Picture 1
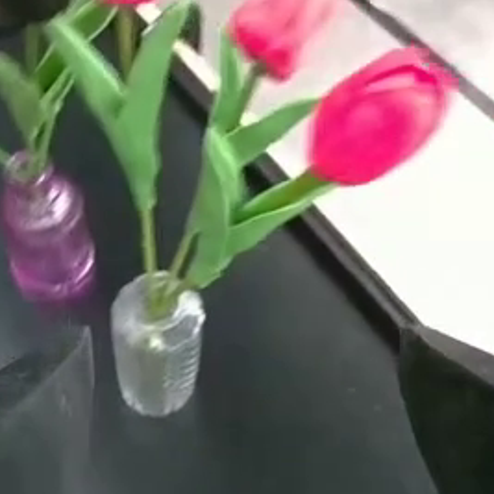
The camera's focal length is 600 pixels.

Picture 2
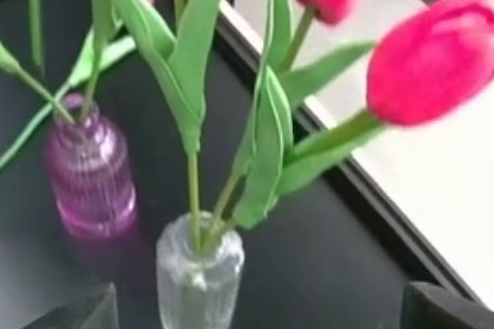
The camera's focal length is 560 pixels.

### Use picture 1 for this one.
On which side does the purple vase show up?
left

